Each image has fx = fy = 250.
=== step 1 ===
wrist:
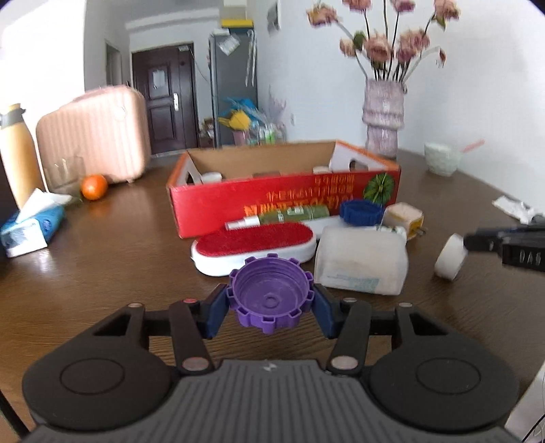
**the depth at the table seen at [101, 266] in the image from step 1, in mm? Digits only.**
266

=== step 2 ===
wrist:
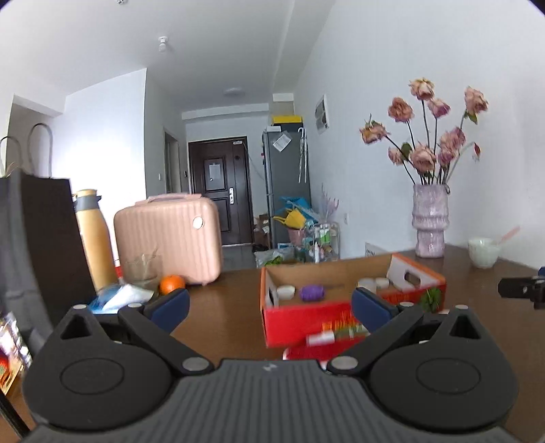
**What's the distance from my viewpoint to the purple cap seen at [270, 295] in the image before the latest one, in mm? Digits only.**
149

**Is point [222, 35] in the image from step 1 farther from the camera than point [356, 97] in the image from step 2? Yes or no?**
Yes.

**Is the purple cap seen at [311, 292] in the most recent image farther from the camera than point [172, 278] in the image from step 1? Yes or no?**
Yes.

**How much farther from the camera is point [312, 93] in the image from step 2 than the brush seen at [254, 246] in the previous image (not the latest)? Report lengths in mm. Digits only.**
2412

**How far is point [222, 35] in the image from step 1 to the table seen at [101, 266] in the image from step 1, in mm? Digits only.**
3195

